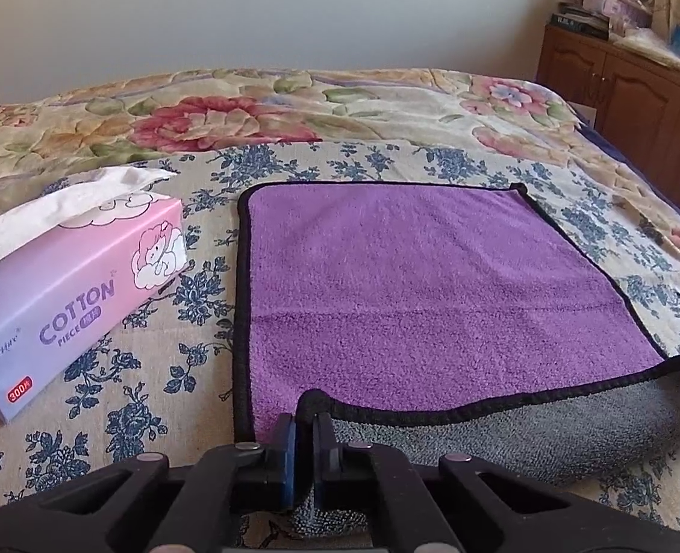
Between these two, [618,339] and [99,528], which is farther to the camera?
[618,339]

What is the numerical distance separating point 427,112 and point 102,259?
2.156 feet

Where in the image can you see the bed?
[363,107]

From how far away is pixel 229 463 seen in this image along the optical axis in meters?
0.087

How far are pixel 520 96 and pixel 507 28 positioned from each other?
952 millimetres

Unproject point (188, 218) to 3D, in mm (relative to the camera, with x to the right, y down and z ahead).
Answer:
(-122, -48, 350)

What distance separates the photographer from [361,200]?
39.0 cm

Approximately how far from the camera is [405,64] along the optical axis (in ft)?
5.256

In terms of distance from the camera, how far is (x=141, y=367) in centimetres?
21.6

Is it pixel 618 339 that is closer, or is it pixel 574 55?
pixel 618 339

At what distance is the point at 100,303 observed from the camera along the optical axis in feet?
0.708

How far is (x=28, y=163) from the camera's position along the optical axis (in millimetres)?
487

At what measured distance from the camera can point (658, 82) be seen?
108.0 centimetres

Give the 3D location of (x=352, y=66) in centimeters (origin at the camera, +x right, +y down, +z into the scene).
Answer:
(5.6, -79.6, 157.0)

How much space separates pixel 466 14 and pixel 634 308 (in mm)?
1631

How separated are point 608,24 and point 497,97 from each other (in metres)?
0.984

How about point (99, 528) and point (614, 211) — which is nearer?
point (99, 528)

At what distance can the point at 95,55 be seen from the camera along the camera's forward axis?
1.292 meters
